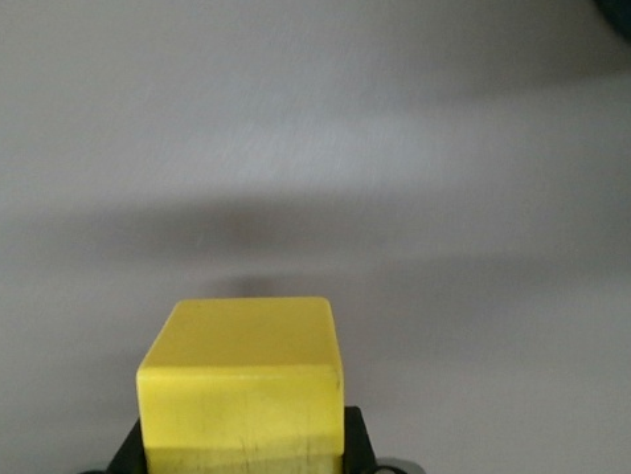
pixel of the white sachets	No white sachets in this image
viewer distance to the yellow block near x=240, y=416	123 mm
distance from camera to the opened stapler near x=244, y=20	No opened stapler in this image
